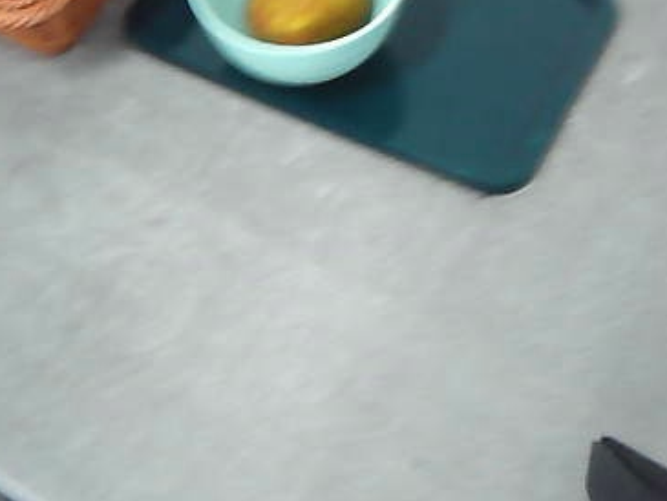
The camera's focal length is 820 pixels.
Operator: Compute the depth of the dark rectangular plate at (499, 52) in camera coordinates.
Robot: 48.7 centimeters
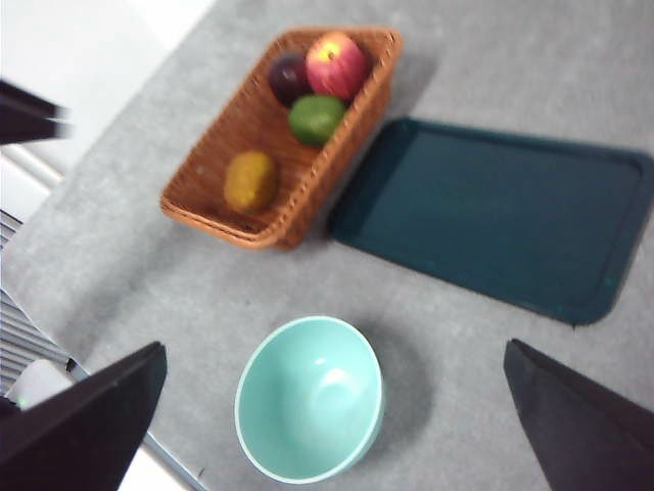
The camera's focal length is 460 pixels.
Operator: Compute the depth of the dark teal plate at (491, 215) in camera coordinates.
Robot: 41.2 centimeters
